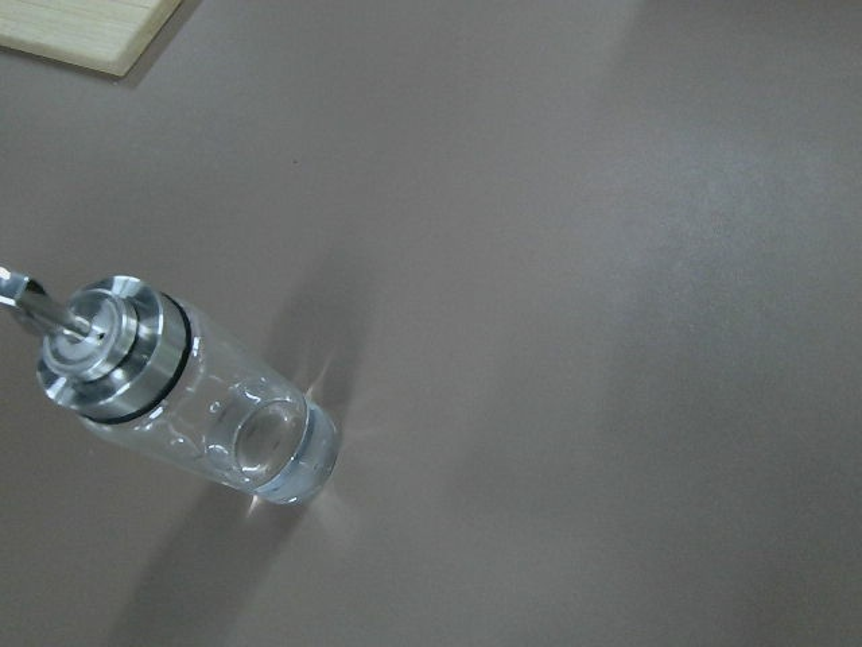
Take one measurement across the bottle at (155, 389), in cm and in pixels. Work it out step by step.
Real size: about 5.8 cm
Opposite edges: (128, 446), (195, 308)
Apparent size = sqrt((195 - 128)^2 + (446 - 308)^2) = 153 px
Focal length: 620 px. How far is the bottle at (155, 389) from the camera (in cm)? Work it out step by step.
Distance from the camera = focal length * real size / apparent size = 620 * 5.8 / 153 = 23.5 cm
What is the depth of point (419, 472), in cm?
34.7
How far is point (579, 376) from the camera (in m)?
0.349
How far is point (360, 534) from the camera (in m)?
0.340
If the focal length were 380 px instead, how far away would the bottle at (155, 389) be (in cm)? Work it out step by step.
Distance from the camera = focal length * real size / apparent size = 380 * 5.8 / 153 = 14.4 cm
